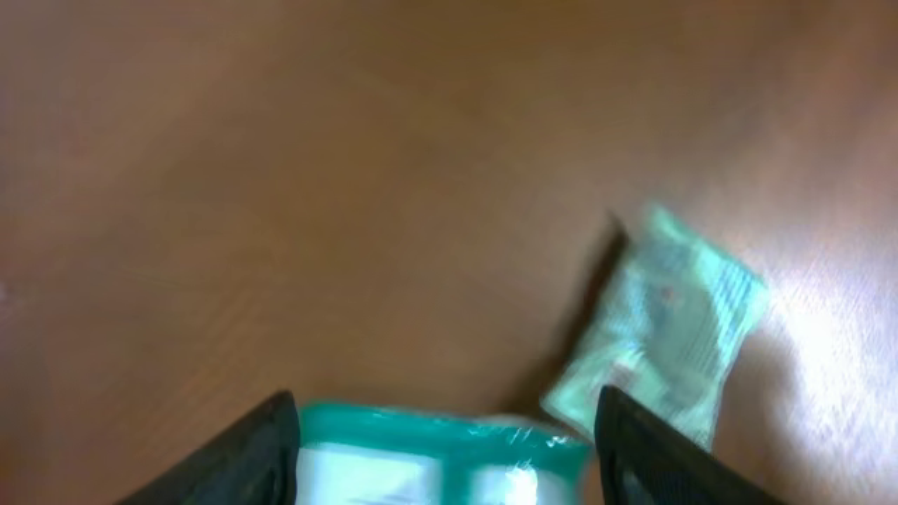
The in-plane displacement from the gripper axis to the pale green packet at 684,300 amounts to 11 centimetres to the right and 5 centimetres down.
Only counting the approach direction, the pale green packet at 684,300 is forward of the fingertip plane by 12 centimetres.
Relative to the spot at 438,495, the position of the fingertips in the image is higher.
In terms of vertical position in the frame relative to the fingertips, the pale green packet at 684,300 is further up.
